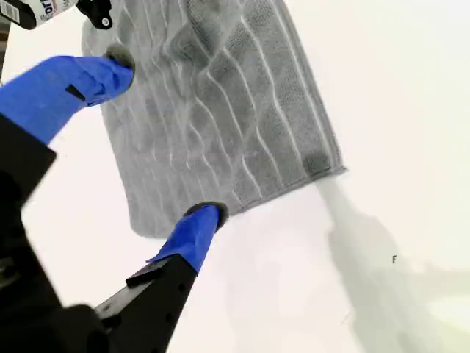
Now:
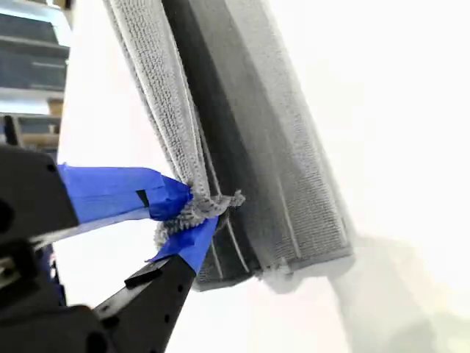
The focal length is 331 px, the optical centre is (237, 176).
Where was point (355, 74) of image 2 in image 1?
[337, 13]
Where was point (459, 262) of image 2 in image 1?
[385, 145]
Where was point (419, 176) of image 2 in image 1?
[369, 89]
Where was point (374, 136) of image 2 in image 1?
[344, 60]
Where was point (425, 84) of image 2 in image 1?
[383, 24]
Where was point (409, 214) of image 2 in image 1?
[359, 115]
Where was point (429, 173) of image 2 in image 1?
[376, 87]
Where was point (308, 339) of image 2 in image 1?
[277, 209]
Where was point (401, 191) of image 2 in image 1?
[356, 100]
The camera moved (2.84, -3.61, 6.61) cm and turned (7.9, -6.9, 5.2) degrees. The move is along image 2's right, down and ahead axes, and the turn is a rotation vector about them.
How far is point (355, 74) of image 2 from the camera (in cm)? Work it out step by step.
In image 1: (337, 13)
Lens distortion: small
Without the rotation = (337, 13) rotated by (-7.9, 6.9, -5.2) degrees = (362, 51)
Shift in y = 51 - 74 = -23 px
Pixels from centre = 51 - 176 = -125 px
Depth = (focal length * move down - pixels from centre * move ahead) / shift = (331 * (-3.61) - (-125) * 6.61) / (-23) = (-1194.91 - (-826.25)) / (-23) = -368.66 / (-23) = 16.0 cm
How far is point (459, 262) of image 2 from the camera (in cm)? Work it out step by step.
In image 1: (385, 145)
Lens distortion: small
Without the rotation = (385, 145) rotated by (-7.9, 6.9, -5.2) degrees = (433, 174)
Shift in y = 174 - 262 = -88 px
Pixels from centre = 174 - 176 = -2 px
Depth = (focal length * move down - pixels from centre * move ahead) / shift = (331 * (-3.61) - (-2) * 6.61) / (-88) = (-1194.91 - (-13.22)) / (-88) = -1181.69 / (-88) = 13.4 cm
